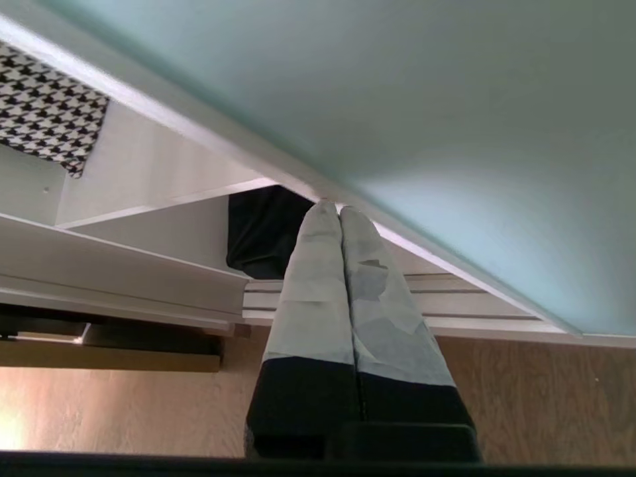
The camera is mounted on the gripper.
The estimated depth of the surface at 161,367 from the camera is 962 mm.
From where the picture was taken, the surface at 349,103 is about 106 mm away.
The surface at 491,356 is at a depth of 757 mm.
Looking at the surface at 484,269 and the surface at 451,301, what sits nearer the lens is the surface at 484,269.
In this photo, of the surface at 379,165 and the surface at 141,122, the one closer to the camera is the surface at 379,165.
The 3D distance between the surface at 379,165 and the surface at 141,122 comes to 527 mm.
